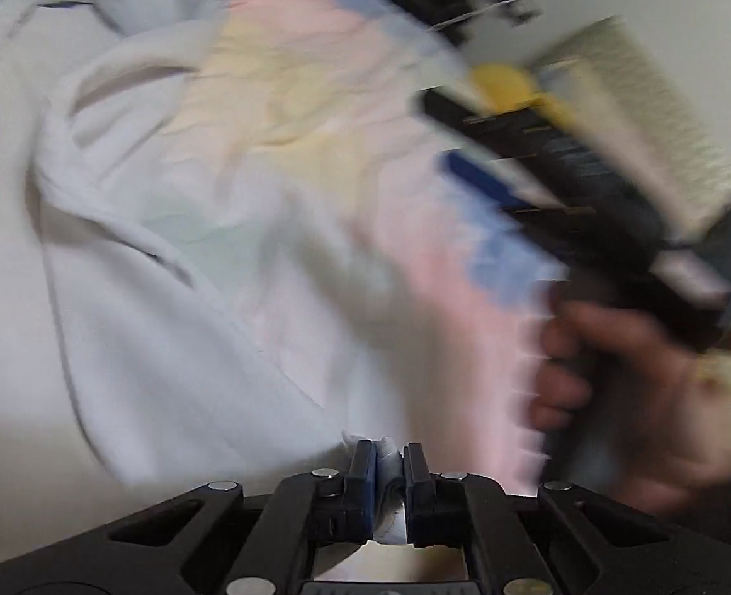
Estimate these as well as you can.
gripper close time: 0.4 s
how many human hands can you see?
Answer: one
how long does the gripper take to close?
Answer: The gripper takes 0.4 s to close.
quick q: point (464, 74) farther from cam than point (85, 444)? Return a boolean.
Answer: True
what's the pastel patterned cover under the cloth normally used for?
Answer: covering a bed
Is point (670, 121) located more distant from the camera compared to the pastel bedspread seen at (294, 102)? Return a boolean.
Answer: True
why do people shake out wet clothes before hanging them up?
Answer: It gets rid of some wrinkles and helps them dry faster.
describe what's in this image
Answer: A black gripper pinches a piece of white fabric over a pastel bedspread, while a blurry hand holds another black device on the right.
